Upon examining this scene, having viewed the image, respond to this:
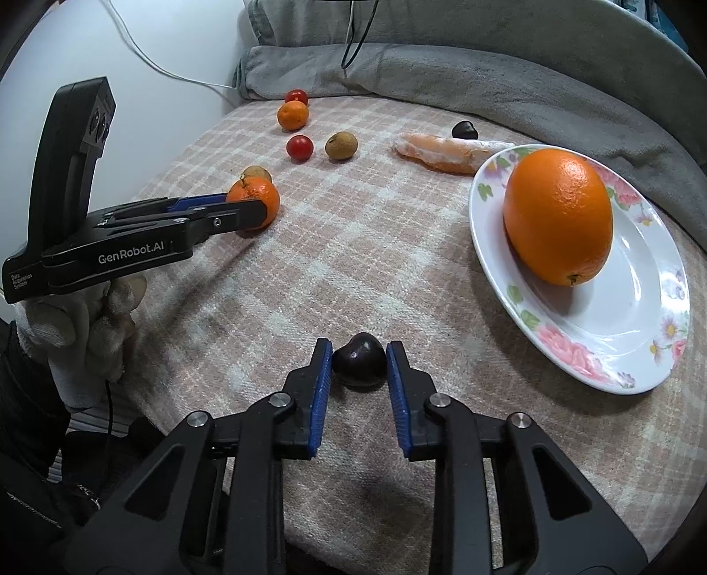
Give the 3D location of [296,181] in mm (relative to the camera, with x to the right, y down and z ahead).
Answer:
(-50, -83, 216)

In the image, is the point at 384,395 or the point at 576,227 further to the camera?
the point at 384,395

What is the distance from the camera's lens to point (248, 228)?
0.159 meters

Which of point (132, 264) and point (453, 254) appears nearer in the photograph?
point (132, 264)

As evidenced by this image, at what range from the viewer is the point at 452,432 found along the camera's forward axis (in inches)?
2.48

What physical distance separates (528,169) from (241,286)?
17.8 cm

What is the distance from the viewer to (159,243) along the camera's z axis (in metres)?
0.096

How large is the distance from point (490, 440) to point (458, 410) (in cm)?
1.4

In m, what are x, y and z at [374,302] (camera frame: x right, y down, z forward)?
(0.010, 0.012, 0.145)

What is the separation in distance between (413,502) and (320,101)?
0.413 meters

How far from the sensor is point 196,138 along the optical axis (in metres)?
0.362

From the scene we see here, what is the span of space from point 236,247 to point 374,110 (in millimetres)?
219

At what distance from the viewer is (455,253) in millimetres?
155

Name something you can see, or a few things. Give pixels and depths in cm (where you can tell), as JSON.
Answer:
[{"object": "large orange", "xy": [557, 216], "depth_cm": 9.2}, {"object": "dark cherry", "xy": [359, 360], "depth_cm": 11.1}, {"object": "flowered white plate", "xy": [618, 327]}]

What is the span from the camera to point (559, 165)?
0.094m

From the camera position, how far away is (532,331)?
9.2 centimetres

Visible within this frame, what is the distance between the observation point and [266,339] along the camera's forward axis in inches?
5.61

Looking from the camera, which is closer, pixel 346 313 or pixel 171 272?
pixel 346 313
